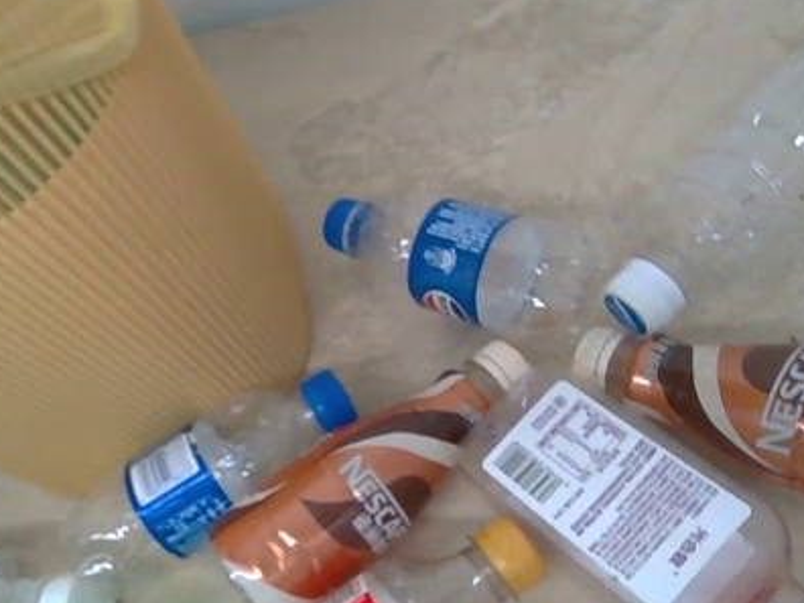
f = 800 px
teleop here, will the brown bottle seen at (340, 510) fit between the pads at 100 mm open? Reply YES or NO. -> YES
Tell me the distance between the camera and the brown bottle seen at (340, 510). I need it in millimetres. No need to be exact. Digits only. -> 339
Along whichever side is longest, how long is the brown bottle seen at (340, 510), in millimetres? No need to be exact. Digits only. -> 156
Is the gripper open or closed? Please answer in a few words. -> The gripper is not visible.
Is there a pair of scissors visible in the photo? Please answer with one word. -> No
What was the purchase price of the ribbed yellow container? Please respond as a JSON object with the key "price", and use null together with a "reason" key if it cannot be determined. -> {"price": null, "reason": "The purchase price cannot be determined from the photo."}
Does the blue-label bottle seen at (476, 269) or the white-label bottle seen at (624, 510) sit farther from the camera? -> blue-label bottle
